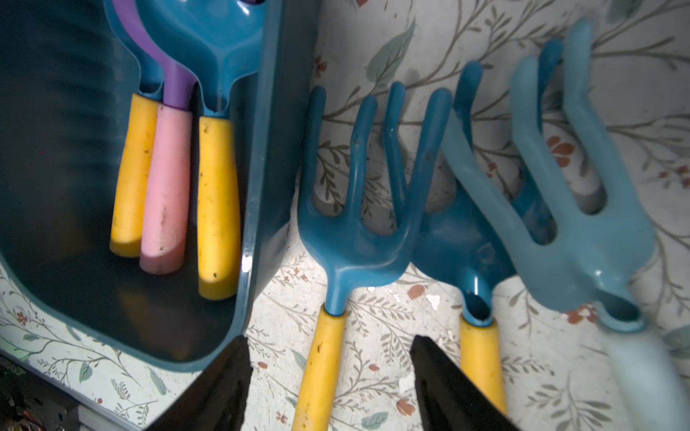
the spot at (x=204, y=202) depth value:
5.4 inches.
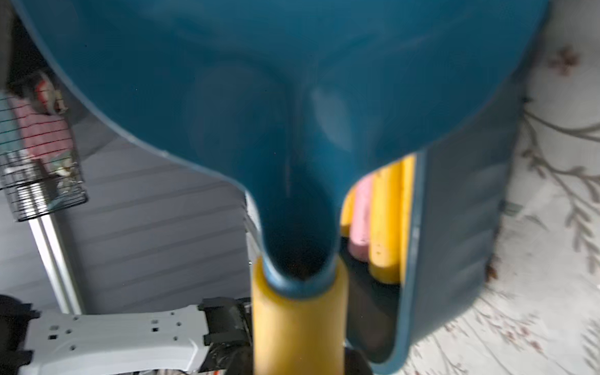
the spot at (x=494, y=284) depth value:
7.1 inches.
